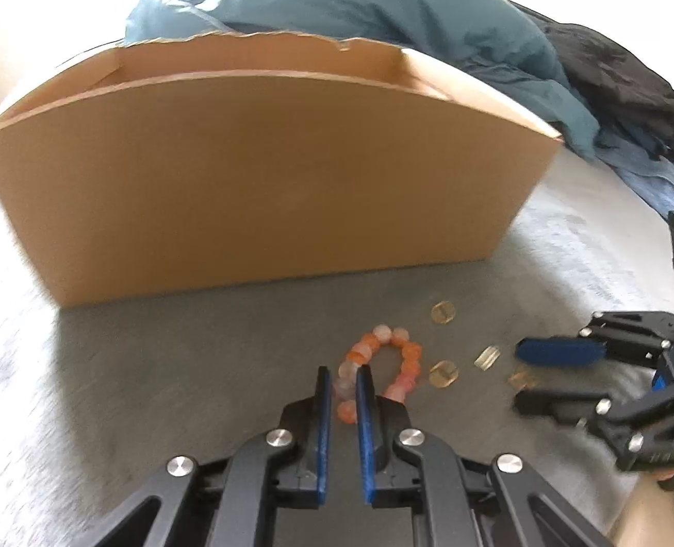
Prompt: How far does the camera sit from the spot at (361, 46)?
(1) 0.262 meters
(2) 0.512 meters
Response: (1)

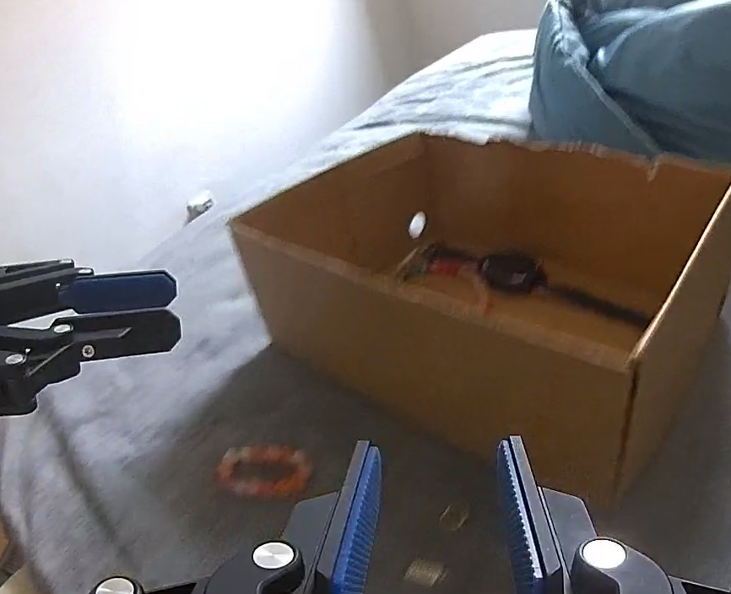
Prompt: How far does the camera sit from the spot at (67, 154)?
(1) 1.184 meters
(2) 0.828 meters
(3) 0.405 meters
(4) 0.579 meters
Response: (1)

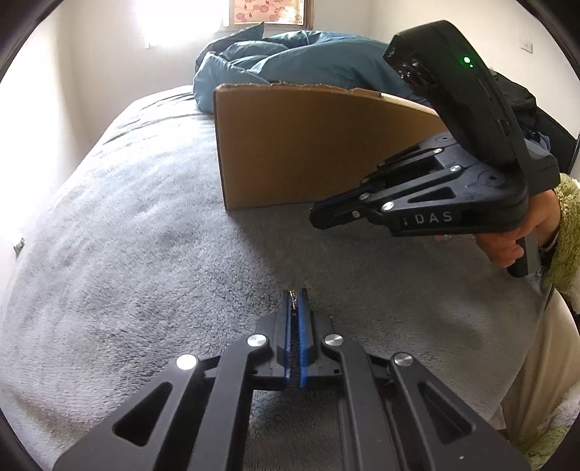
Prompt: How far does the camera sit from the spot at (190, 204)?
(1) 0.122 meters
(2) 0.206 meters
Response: (2)

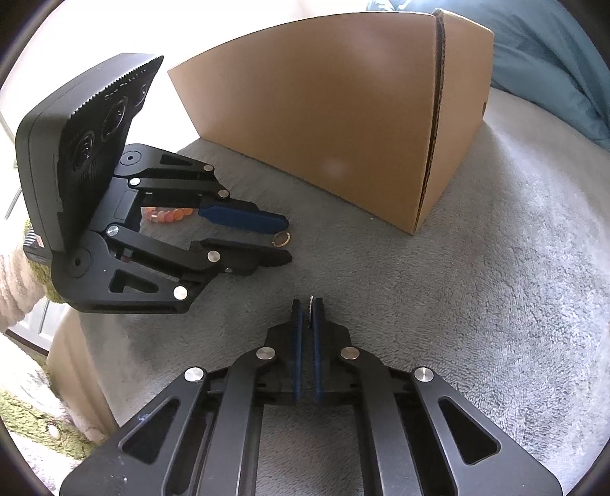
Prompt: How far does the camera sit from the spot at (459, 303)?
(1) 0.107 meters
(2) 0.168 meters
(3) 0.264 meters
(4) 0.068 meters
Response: (1)

